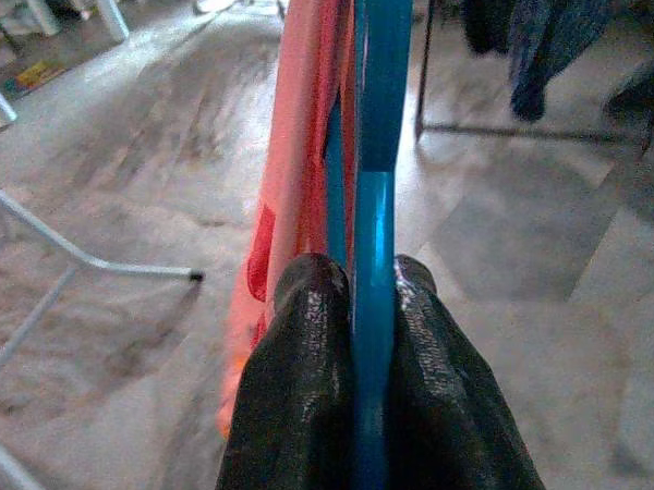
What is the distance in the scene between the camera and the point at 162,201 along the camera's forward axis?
1.145 m

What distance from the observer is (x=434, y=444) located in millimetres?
54

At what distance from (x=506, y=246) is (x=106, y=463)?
0.864 m

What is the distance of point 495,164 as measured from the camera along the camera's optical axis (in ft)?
3.671

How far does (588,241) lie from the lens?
93.6 cm

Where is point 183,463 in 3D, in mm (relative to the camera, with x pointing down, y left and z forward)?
(362, 237, 726)

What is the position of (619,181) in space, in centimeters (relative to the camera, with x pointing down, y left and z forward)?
(-15.0, -68.6, 104.0)

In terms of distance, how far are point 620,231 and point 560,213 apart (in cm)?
12.0

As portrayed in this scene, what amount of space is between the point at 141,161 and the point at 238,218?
0.414 meters

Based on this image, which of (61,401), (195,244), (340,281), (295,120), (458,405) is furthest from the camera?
(195,244)

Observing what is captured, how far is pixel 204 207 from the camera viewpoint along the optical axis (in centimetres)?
111.6

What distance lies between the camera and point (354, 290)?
0.066m

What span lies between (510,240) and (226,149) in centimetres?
79.5

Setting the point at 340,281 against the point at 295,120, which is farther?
the point at 295,120

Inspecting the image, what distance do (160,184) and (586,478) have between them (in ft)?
3.665

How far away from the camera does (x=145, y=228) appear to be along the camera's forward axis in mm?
1087

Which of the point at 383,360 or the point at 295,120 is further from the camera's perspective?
the point at 295,120

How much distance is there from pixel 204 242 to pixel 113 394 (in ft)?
1.236

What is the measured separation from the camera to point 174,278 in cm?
93.1

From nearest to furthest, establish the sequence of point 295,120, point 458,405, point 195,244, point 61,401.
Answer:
point 458,405 < point 295,120 < point 61,401 < point 195,244

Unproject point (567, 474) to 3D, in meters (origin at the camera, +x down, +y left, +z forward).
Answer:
(0.342, -0.358, 0.657)

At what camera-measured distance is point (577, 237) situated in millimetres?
942
